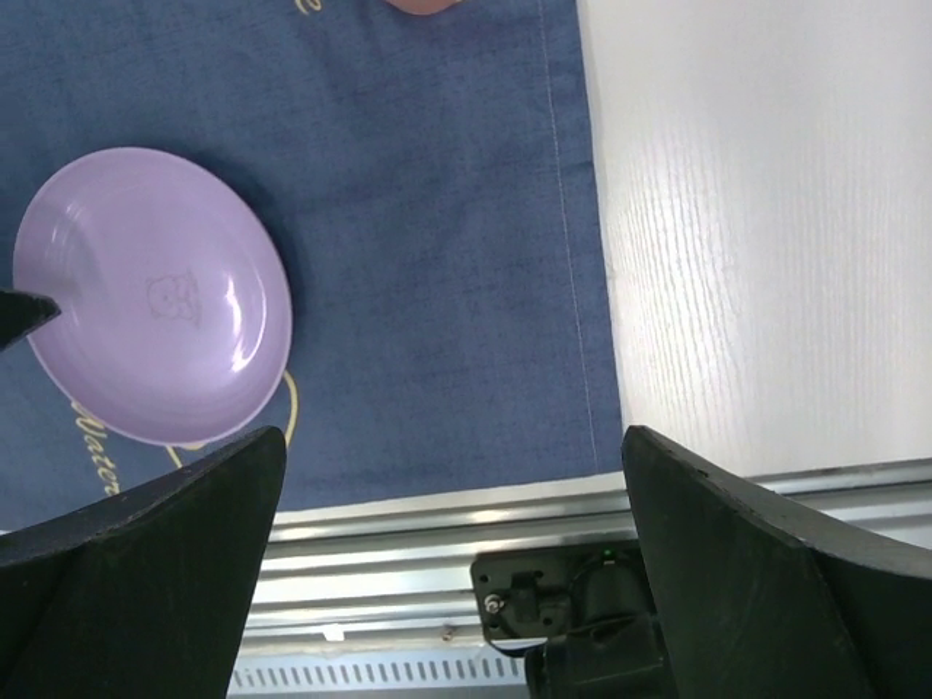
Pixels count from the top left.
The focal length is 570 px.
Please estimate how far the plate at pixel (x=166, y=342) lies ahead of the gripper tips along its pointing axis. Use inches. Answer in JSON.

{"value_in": 7.3}

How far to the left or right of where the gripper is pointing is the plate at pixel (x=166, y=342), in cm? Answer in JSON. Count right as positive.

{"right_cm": -20.8}

